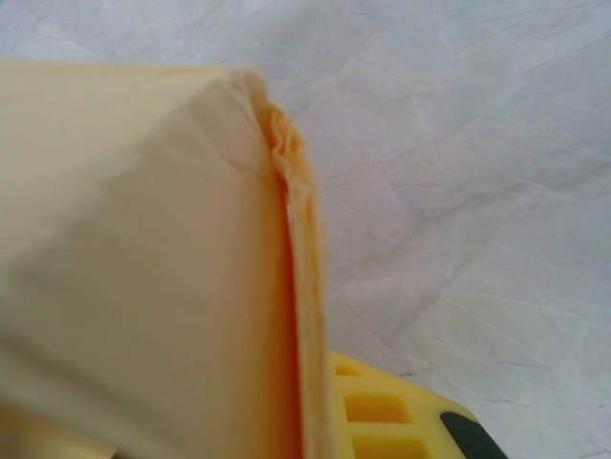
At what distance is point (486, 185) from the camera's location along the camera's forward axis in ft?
0.642

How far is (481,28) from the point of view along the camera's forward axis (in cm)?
21.2

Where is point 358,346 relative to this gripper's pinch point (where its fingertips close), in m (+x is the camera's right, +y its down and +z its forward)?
(0.030, 0.028, 0.112)

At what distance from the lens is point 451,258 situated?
195mm

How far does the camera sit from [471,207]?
196 millimetres

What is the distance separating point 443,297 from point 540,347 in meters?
0.047

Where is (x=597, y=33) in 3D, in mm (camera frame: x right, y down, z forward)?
(150, -100, 189)

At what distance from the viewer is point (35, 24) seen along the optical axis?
0.403m

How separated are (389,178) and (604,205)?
0.102 meters

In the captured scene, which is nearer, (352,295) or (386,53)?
(352,295)

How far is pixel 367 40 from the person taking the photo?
0.240 meters

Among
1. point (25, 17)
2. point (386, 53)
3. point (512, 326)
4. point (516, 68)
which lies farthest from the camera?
point (25, 17)

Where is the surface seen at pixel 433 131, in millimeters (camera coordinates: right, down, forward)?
(75, -56, 212)

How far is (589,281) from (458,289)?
0.056 metres

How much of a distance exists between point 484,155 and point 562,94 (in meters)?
0.047

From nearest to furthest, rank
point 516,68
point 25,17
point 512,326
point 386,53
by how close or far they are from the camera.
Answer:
point 512,326
point 516,68
point 386,53
point 25,17

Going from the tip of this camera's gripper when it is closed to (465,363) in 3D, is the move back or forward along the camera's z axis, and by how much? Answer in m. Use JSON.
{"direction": "forward", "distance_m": 0.091}

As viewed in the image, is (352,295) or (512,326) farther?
(352,295)

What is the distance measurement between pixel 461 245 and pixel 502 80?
93 millimetres

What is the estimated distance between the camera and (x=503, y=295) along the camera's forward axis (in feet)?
0.599

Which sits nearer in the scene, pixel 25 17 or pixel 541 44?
pixel 541 44

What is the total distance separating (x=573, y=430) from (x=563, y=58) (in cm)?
18.0

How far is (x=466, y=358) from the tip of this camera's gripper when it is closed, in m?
0.124

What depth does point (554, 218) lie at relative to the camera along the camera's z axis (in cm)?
18.1

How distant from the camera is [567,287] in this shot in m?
0.173

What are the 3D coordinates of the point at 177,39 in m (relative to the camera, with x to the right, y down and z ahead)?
(-0.103, -0.159, 0.310)

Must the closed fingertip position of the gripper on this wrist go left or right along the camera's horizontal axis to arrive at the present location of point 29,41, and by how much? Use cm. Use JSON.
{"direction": "left", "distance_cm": 29.5}
